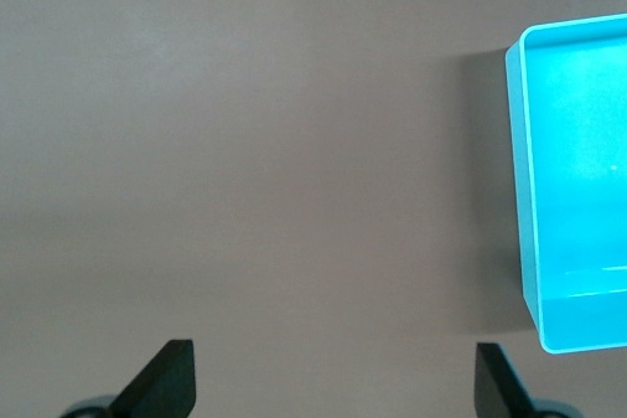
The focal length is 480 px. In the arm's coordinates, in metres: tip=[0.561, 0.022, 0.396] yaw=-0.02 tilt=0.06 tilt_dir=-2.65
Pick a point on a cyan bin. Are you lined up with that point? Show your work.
Cyan bin: at (529, 190)
Spot straight below the gripper: (377, 179)
Error right in the image ≈ 0.148 m
Error up in the image ≈ 0.004 m
Image right, in the arm's axes = (cos(yaw), sin(yaw)) = (cos(-0.02), sin(-0.02)) = (1.000, -0.020)
Image up, in the arm's axes = (-sin(yaw), cos(yaw)) = (0.020, 1.000)
Move = error right * image right + error up * image up = 0.148 * (1.000, -0.020) + 0.004 * (0.020, 1.000) = (0.148, 0.001) m
Goal = tip + move = (0.561, 0.022) + (0.148, 0.001) = (0.709, 0.023) m
Length of the move = sqrt(0.148^2 + 0.001^2) = 0.148 m
Lined up (within 0.02 m)? 0.148 >= 0.02, so no
